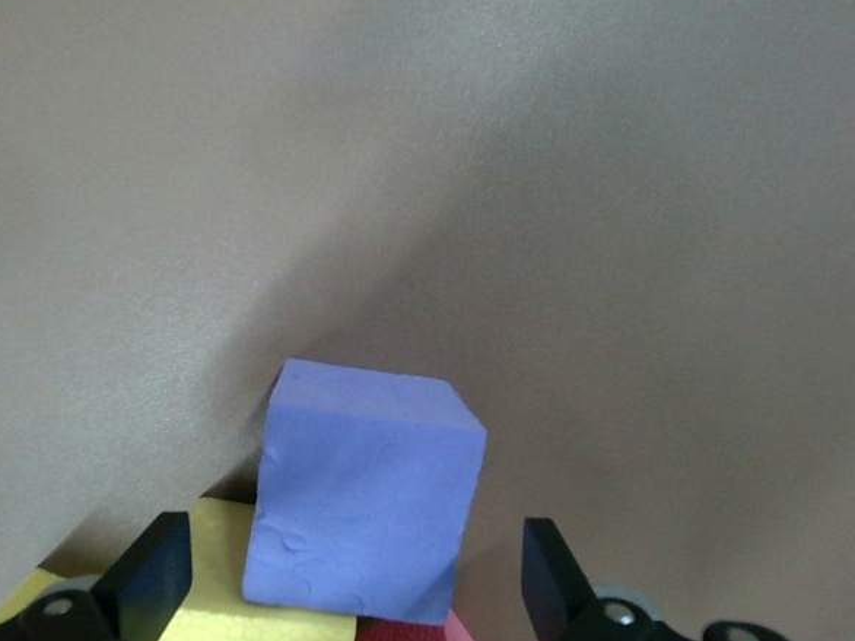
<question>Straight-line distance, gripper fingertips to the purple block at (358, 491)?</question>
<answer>0.021 metres</answer>
